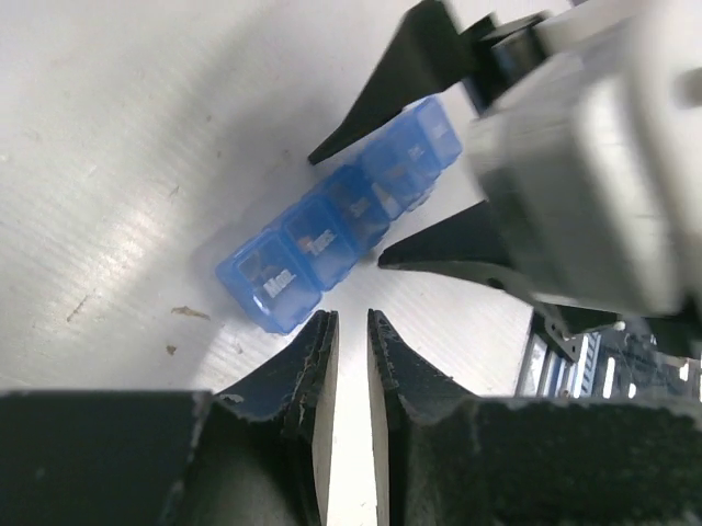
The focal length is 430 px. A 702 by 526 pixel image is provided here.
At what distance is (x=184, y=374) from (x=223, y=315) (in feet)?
0.093

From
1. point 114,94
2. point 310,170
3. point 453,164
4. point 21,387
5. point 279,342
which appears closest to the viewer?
point 21,387

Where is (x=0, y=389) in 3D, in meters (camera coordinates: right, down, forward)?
(-0.113, 0.039, 0.137)

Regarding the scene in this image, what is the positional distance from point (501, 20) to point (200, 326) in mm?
353

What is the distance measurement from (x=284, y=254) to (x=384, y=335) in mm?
82

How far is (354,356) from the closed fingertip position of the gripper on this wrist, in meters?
0.083

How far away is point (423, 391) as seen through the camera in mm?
78

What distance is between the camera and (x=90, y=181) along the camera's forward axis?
158 mm

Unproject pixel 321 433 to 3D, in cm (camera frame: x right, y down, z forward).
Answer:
(-0.6, 3.6, 9.2)

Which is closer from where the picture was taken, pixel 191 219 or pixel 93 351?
pixel 93 351

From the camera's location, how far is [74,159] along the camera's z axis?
0.510ft

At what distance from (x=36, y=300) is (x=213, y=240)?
67mm

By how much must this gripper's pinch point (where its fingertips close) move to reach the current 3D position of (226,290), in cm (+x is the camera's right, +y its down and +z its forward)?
(-5.4, -0.8, 3.8)

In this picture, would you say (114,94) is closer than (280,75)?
Yes

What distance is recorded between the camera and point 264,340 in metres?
0.196

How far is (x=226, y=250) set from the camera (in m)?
0.189

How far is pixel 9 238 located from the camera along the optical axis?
0.465 ft

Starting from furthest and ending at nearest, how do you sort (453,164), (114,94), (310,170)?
(453,164), (310,170), (114,94)

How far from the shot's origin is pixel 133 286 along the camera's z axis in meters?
0.164

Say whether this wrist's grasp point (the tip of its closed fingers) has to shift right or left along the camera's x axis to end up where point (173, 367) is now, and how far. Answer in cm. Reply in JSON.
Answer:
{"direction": "left", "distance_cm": 7.1}

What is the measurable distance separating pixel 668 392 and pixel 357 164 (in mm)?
532

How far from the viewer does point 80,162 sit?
0.157 metres

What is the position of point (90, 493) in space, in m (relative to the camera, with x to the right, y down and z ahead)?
(-0.018, 0.016, 0.029)

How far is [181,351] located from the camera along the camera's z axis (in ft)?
0.567

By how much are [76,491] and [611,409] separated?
0.039 meters

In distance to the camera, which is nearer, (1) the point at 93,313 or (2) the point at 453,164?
(1) the point at 93,313

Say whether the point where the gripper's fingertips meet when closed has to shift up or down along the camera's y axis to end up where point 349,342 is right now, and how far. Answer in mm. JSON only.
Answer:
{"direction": "down", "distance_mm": 21}
